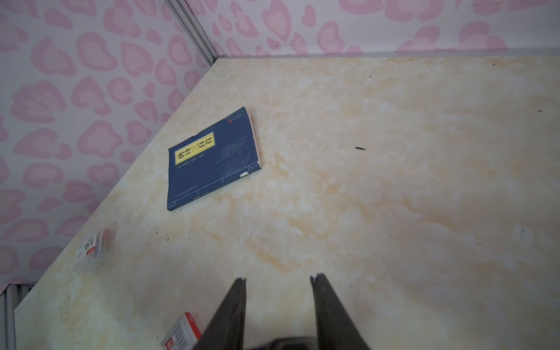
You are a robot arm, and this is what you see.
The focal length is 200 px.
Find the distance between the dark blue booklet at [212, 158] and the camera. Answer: 0.357 metres
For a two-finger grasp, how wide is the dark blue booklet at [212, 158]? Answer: 0.185 metres
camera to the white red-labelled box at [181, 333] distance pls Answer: 0.232 metres
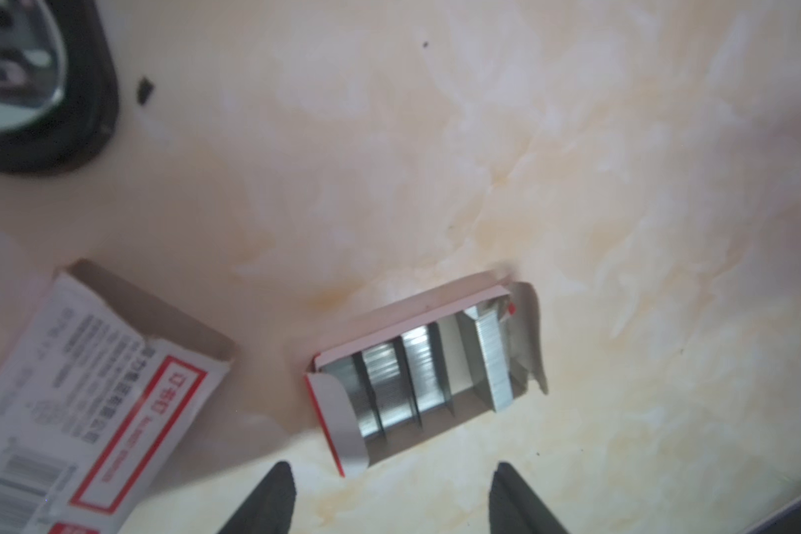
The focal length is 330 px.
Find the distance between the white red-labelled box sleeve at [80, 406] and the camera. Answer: 0.075 metres
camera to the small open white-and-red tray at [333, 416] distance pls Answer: 0.108 metres
